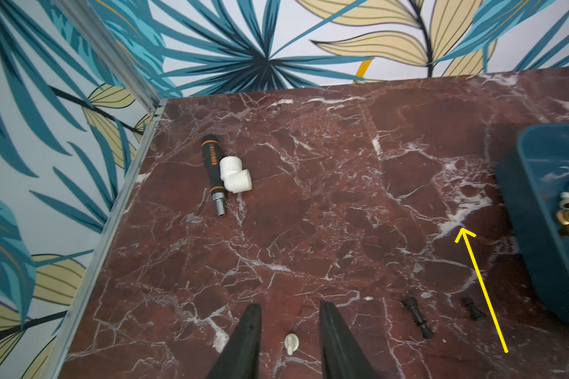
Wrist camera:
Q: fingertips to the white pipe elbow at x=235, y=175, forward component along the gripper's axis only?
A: 26.7 centimetres
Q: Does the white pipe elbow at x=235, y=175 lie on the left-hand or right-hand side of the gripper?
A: Left
